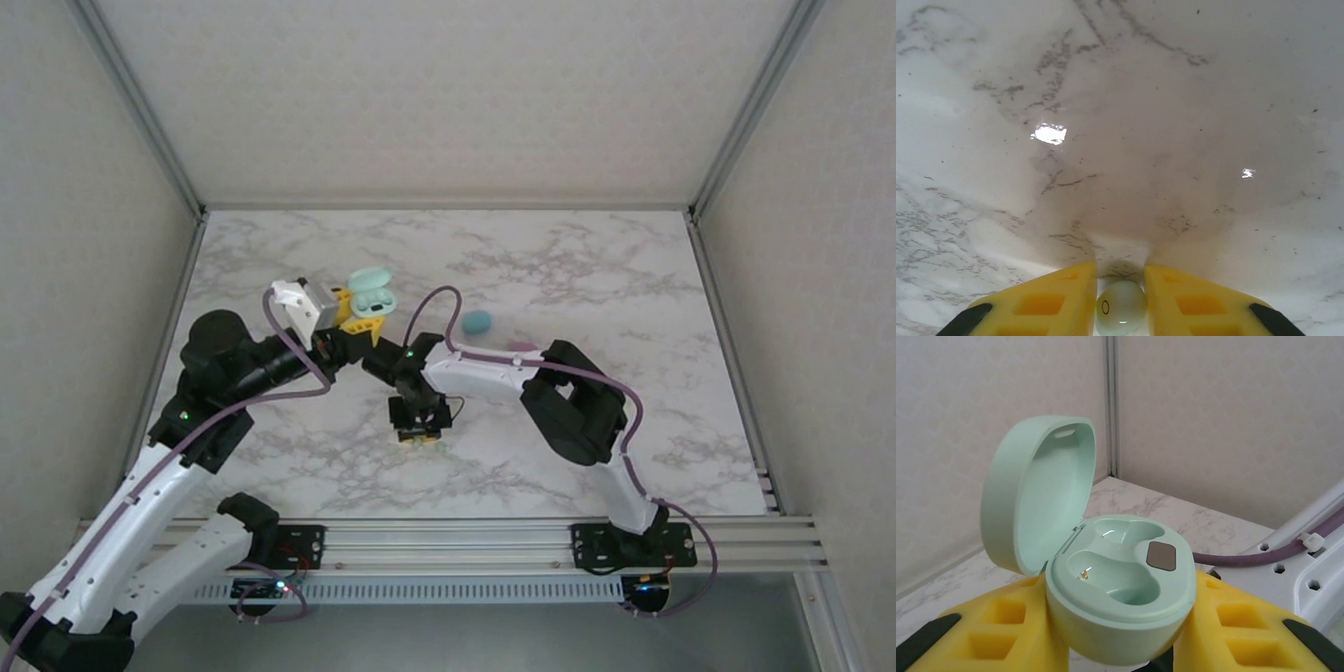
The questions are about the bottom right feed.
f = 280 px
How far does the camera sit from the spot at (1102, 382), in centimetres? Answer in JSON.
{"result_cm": 86.1}

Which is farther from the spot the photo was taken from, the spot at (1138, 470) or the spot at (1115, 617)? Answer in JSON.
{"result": "spot at (1138, 470)"}

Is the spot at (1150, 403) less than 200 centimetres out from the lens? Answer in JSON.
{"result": true}

